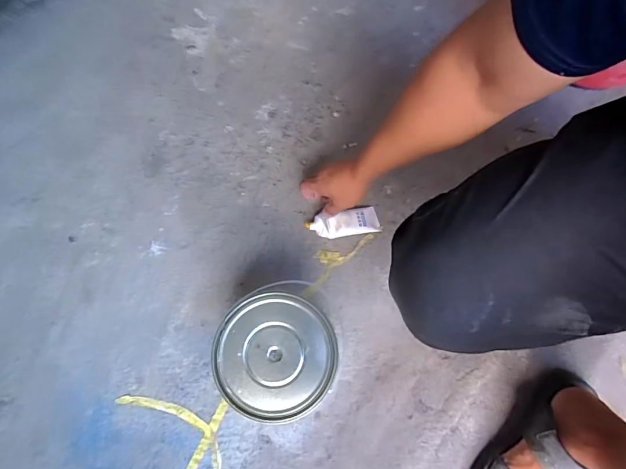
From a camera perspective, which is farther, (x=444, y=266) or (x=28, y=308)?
(x=28, y=308)

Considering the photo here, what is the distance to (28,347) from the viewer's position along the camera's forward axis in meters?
0.638

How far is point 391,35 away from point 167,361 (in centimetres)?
78.9

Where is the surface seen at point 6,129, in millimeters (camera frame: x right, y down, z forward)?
(-616, -210, 766)

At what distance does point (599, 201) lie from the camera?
0.314 meters

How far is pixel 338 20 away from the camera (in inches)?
33.60

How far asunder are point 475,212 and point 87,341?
0.634 metres

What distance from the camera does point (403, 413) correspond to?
0.603 m

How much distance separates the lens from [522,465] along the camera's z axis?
53.6 centimetres

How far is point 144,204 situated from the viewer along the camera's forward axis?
708mm

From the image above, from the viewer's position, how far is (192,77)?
2.604ft

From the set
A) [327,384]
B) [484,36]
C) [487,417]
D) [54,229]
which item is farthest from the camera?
[54,229]

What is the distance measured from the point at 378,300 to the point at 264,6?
2.282ft

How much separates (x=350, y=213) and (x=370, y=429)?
35.3 centimetres

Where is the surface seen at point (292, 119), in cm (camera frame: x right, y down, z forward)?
(-4.1, -22.9, 76.2)

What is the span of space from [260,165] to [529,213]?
0.509 metres

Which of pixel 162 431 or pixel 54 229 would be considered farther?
pixel 54 229

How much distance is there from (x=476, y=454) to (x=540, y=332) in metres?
0.358

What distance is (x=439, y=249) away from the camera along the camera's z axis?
34.4 cm

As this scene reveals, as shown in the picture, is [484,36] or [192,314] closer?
[484,36]

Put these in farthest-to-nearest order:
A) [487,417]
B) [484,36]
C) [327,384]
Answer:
[487,417] → [327,384] → [484,36]

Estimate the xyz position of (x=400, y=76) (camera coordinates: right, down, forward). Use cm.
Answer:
(18.1, -32.6, 78.9)

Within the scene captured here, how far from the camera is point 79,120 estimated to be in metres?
0.767
